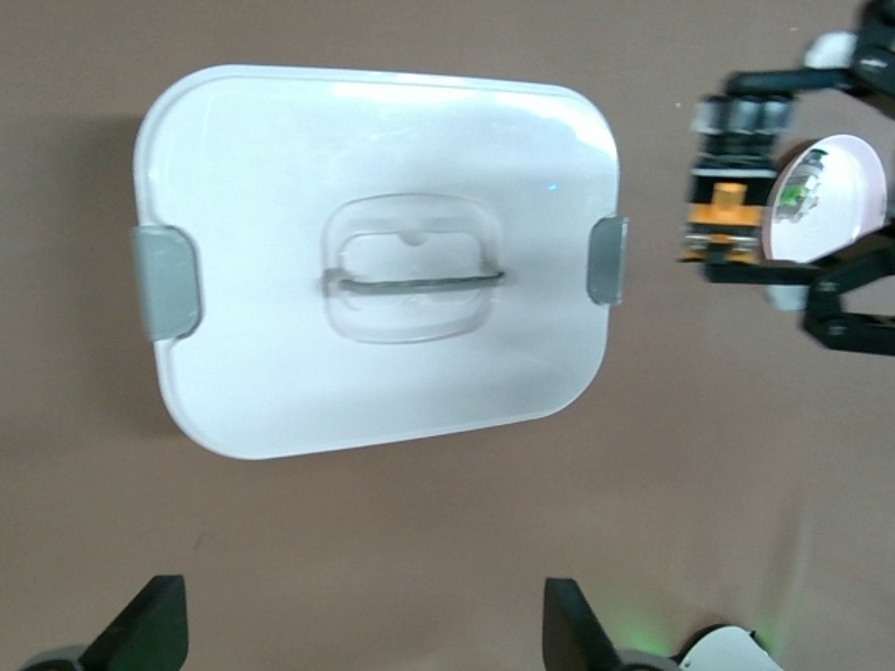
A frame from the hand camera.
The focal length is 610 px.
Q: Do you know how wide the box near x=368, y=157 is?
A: About 11.8 inches.
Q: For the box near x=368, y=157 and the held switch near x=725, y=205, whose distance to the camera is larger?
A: The box.
